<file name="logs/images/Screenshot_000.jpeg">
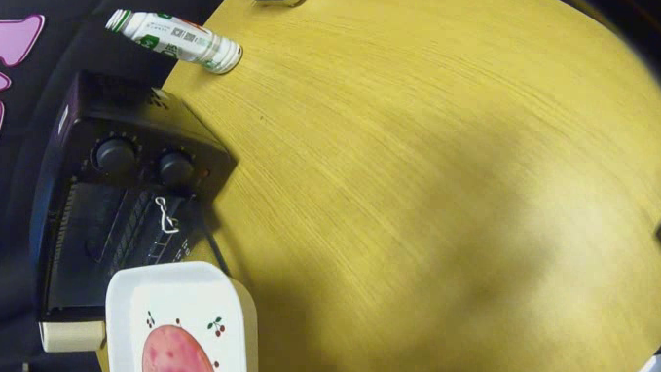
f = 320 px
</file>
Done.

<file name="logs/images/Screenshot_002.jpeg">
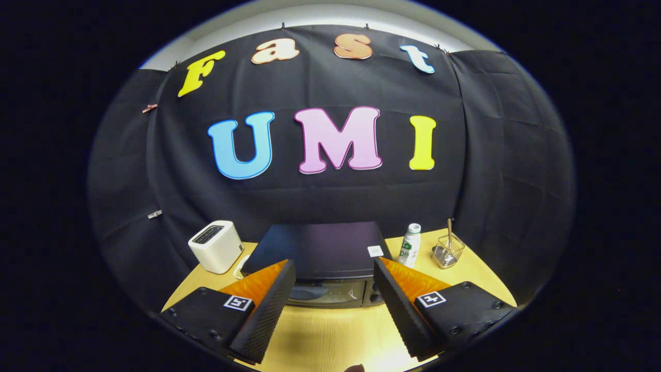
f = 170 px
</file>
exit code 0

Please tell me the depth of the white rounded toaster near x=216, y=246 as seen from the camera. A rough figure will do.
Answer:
45 cm
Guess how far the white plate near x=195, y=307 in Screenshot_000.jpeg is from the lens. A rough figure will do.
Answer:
16 cm
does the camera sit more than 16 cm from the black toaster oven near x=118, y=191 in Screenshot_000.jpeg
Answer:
yep
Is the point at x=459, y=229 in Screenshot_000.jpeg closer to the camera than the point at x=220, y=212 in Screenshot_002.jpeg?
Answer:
yep
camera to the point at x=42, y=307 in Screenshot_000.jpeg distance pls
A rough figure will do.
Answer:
26 cm
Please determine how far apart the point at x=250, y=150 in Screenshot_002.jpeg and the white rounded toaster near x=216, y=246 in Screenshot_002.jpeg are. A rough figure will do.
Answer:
50 cm
